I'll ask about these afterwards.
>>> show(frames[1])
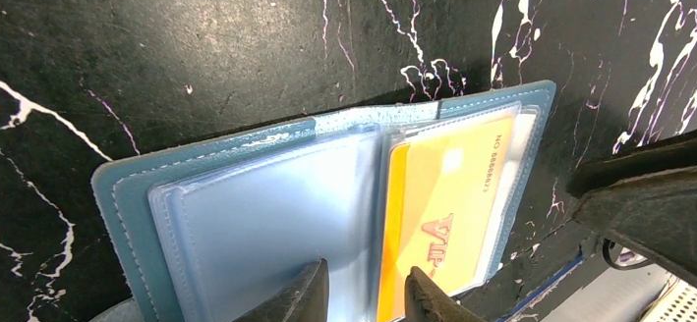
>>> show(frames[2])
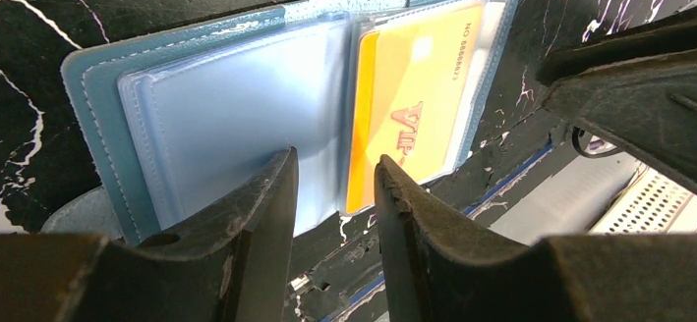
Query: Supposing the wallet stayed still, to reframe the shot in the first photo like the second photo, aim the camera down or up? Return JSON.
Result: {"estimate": "down"}
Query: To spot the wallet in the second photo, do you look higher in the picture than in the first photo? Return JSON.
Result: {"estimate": "yes"}
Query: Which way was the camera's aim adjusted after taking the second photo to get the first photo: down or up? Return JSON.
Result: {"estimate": "up"}
